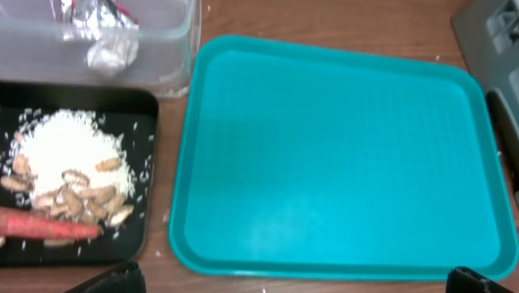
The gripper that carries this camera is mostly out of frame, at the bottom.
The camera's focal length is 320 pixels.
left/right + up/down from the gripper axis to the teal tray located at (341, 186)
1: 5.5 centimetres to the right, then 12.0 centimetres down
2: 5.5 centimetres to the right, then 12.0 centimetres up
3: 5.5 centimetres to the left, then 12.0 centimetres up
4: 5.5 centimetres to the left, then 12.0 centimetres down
1: 5.5 centimetres to the right, then 12.0 centimetres down
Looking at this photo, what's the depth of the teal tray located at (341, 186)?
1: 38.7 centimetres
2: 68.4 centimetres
1: 38.7 centimetres
